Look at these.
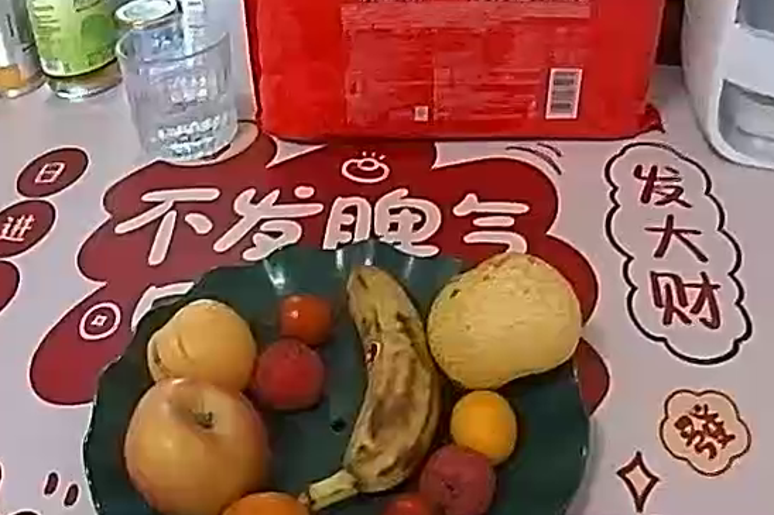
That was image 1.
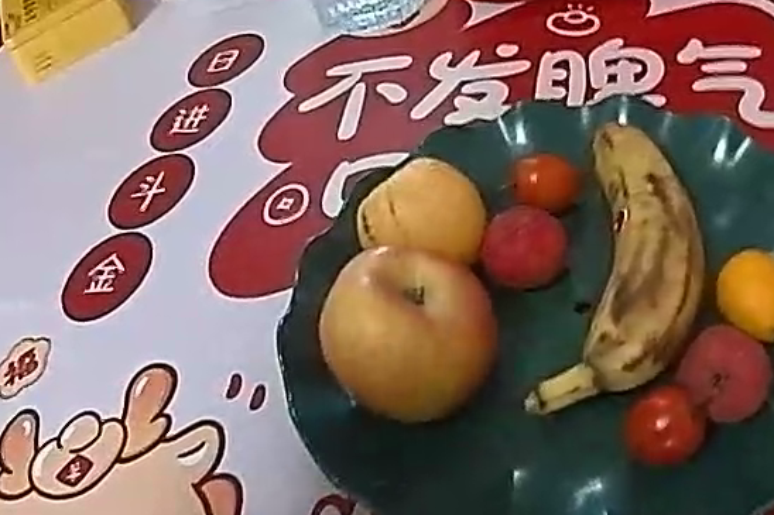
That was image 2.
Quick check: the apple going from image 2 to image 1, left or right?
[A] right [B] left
B
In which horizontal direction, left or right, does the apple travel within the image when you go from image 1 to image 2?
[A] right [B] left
A
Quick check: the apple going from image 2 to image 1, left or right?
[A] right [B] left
B
